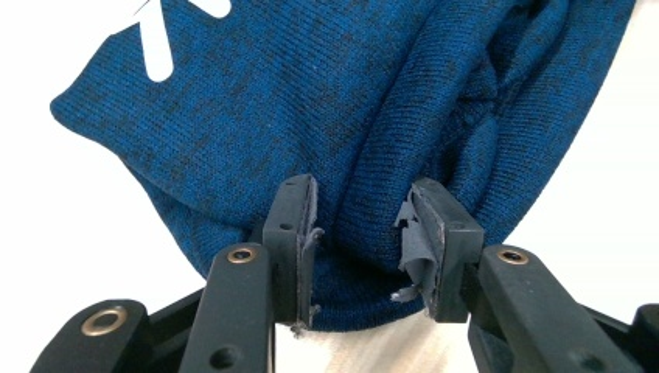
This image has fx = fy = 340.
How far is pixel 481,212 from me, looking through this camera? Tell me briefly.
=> 0.119 metres or so.
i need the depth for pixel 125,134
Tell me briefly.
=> Its depth is about 0.135 metres.
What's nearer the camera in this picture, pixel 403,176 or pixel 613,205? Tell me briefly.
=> Looks like pixel 403,176.
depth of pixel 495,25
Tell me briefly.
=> 0.134 metres.
